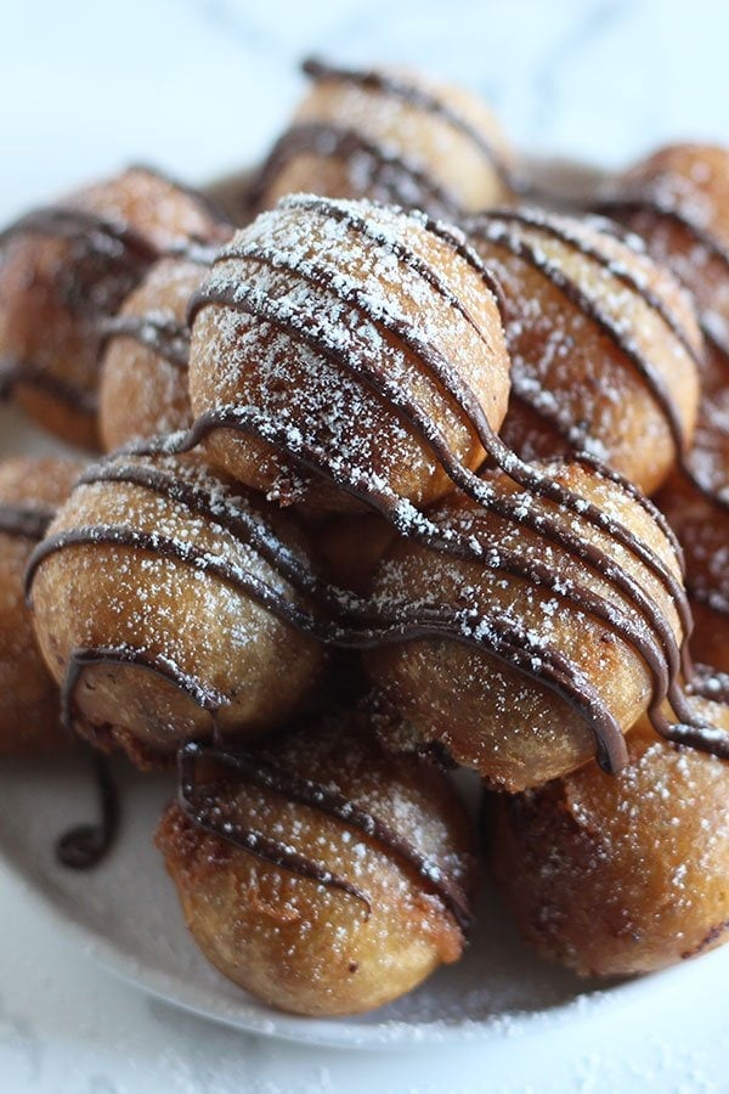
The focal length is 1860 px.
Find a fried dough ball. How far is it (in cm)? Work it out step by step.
Location: (523, 633)
Opposite edges: (394, 748), (651, 514)
Span in the image = sqrt((651 - 394)^2 + (748 - 514)^2) = 348 px
Physical span: about 4.4 cm
Distance from the camera = focal length * physical span / span in the image = 1860 * 4.4 / 348 = 23.5 cm
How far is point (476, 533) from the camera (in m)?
0.237
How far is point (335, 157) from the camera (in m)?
0.313
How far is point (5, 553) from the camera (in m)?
0.279
